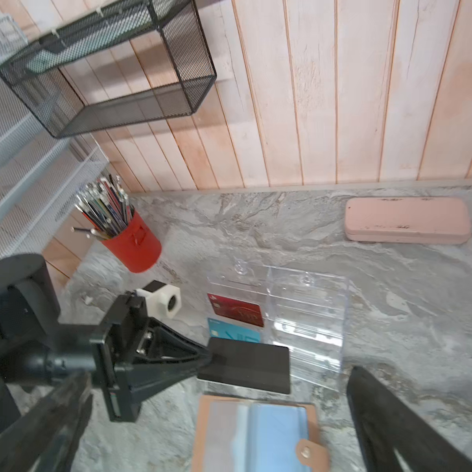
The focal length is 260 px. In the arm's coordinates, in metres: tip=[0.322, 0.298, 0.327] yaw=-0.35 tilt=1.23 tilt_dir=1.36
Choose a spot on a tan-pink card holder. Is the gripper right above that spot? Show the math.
Tan-pink card holder: at (256, 437)
Where the gripper would land: (313, 457)
Gap right in the image ≈ -0.069 m
Gap up in the image ≈ 0.022 m
Image right, in the arm's axes = (cos(yaw), sin(yaw)) = (cos(-0.35), sin(-0.35)) = (0.939, -0.343)
Image up, in the arm's axes = (-sin(yaw), cos(yaw)) = (0.343, 0.939)
Move = gap right · image right + gap up · image up = -0.069 · (0.939, -0.343) + 0.022 · (0.343, 0.939) = (-0.057, 0.044) m
Goal = tip + move = (0.322, 0.298) + (-0.057, 0.044) = (0.265, 0.342) m
Length of the move = √((-0.057)² + 0.044²) = 0.072 m
Lined up (within 0.02 m)? 0.072 ≥ 0.02, so no
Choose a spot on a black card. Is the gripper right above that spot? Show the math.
Black card: at (242, 367)
Where the gripper would land: (313, 457)
Gap right in the image ≈ -0.039 m
Gap up in the image ≈ 0.054 m
Image right, in the arm's axes = (cos(yaw), sin(yaw)) = (cos(-0.35), sin(-0.35)) = (0.939, -0.343)
Image up, in the arm's axes = (-sin(yaw), cos(yaw)) = (0.343, 0.939)
Move = gap right · image right + gap up · image up = -0.039 · (0.939, -0.343) + 0.054 · (0.343, 0.939) = (-0.018, 0.064) m
Goal = tip + move = (0.322, 0.298) + (-0.018, 0.064) = (0.304, 0.362) m
Length of the move = √((-0.018)² + 0.064²) = 0.066 m
Lined up (within 0.02 m)? 0.066 ≥ 0.02, so no
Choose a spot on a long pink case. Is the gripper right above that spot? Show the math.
Long pink case: at (408, 220)
Where the gripper would land: (313, 457)
Gap right in the image ≈ 0.207 m
Gap up in the image ≈ 0.273 m
Image right, in the arm's axes = (cos(yaw), sin(yaw)) = (cos(-0.35), sin(-0.35)) = (0.939, -0.343)
Image up, in the arm's axes = (-sin(yaw), cos(yaw)) = (0.343, 0.939)
Move = gap right · image right + gap up · image up = 0.207 · (0.939, -0.343) + 0.273 · (0.343, 0.939) = (0.288, 0.185) m
Goal = tip + move = (0.322, 0.298) + (0.288, 0.185) = (0.610, 0.483) m
Length of the move = √(0.288² + 0.185²) = 0.342 m
Lined up (within 0.02 m)? 0.342 ≥ 0.02, so no
